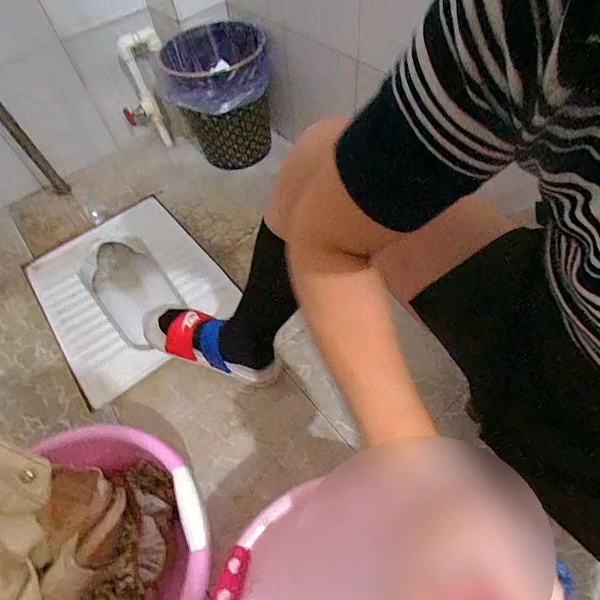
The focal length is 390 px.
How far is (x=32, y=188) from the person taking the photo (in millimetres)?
1125

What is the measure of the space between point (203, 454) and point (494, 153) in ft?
2.10

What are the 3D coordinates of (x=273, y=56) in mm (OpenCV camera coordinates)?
(-58, -536, 848)

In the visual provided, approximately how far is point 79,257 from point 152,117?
0.42m

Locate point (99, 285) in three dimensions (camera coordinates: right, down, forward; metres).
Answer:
(-0.523, -0.038, 1.004)

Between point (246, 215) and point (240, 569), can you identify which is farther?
point (246, 215)

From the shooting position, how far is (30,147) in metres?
0.97

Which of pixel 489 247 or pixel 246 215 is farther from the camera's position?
pixel 246 215

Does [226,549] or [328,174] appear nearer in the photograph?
[328,174]

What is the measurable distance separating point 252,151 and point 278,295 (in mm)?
561

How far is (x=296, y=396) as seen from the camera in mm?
710

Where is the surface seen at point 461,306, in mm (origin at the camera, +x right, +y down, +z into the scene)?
(191, 8, 454)

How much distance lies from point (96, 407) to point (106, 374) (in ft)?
0.22

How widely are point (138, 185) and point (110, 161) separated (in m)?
0.12

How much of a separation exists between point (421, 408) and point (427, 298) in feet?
0.60

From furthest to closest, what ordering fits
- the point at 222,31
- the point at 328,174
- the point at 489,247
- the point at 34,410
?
the point at 222,31 > the point at 34,410 > the point at 489,247 > the point at 328,174

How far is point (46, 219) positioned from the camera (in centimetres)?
101.0

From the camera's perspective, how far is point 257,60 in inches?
32.80

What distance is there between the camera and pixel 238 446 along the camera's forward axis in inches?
26.54

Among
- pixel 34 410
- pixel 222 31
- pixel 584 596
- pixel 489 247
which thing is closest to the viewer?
pixel 489 247

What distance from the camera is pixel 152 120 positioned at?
1044 mm

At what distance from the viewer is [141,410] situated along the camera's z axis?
0.73 m

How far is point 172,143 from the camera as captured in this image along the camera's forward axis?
1.16 meters
